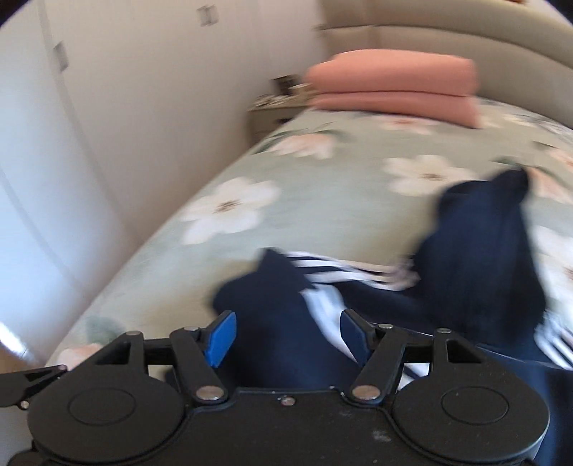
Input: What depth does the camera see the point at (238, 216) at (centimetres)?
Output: 44.0 centimetres
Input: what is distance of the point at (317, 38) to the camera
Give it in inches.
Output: 50.4 inches
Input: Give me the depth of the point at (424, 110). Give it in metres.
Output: 0.697 metres
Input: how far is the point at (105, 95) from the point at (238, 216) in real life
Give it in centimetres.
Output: 91.6 centimetres
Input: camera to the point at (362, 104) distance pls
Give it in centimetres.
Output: 78.4 centimetres
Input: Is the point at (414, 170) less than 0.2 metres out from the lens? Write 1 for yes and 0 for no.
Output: 0
